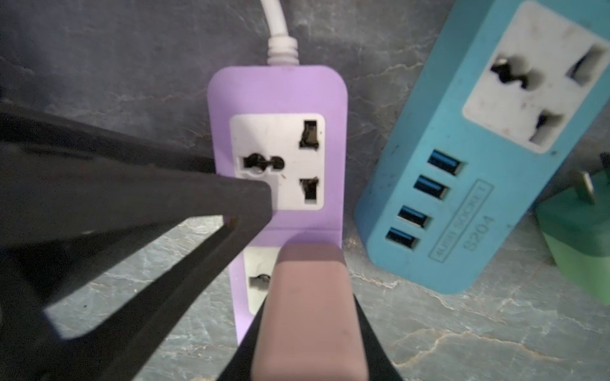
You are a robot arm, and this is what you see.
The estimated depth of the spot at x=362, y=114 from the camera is 4.0 in.
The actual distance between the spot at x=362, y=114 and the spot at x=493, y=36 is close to 1.9 in.
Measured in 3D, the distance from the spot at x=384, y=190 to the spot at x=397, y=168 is 0.4 in.
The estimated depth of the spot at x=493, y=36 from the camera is 2.6 in.
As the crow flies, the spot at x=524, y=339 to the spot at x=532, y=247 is 2.5 in.
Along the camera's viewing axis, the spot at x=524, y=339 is 5.3 in out.
